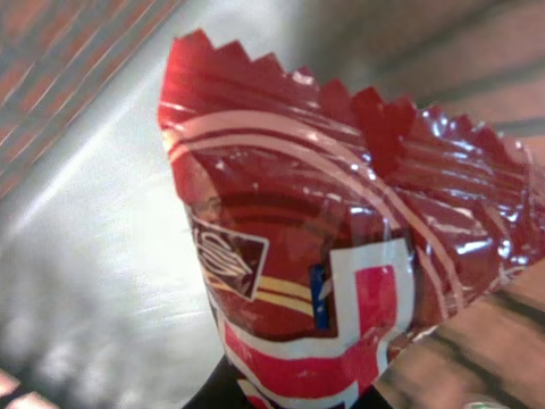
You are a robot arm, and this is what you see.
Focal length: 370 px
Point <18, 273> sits 0.290 m from the camera.
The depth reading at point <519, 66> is 0.329 m.
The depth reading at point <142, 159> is 0.288 m.
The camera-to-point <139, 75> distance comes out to 0.279 m.
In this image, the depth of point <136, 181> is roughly 0.290 m.
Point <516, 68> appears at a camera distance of 0.328 m.
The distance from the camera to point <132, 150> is 0.286 m.
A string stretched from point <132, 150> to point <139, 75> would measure 0.057 m.
